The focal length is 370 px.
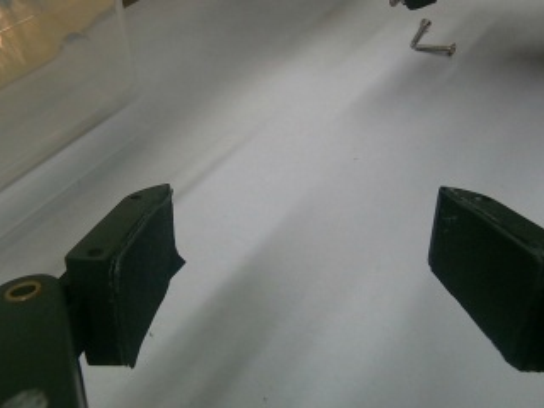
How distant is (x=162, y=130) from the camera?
0.594ft

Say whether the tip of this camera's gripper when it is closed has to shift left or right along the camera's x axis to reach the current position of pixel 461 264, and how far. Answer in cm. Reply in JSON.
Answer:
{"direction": "right", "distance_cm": 3.8}

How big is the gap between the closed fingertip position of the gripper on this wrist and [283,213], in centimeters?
5.4

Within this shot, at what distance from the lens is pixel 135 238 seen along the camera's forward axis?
0.073 m

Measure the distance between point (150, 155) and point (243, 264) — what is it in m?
0.069

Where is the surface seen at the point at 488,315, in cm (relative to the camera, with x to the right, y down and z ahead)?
(4.7, 2.4, 8.1)

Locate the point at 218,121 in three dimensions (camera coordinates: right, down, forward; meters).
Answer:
(-0.027, -0.042, 0.188)

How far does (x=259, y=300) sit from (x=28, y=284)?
0.092 metres

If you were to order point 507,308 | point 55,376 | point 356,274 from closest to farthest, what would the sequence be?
point 55,376 < point 507,308 < point 356,274

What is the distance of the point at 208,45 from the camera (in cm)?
21.4

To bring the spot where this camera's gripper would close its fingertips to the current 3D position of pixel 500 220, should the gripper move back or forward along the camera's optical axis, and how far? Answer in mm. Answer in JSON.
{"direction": "back", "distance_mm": 32}

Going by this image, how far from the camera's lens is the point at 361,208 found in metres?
0.171

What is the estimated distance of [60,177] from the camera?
162mm

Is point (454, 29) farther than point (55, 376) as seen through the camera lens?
Yes

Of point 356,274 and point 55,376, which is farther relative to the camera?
point 356,274

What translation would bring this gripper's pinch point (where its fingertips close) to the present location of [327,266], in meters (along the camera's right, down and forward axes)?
(0.015, 0.024, 0.044)

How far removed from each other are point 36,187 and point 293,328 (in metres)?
0.125

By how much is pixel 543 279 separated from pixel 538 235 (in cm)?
1.1

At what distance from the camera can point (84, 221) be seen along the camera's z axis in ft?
0.503

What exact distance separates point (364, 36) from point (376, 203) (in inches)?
4.78

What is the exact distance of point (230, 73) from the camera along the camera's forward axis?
0.672 ft

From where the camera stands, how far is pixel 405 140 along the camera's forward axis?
19.4 centimetres

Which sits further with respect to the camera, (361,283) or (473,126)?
(473,126)

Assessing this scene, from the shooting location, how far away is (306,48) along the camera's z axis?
0.222m

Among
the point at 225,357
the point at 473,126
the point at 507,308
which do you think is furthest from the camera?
the point at 473,126

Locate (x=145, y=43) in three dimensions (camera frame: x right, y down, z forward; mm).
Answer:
(-73, -92, 209)

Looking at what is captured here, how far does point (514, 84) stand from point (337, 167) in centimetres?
13.6
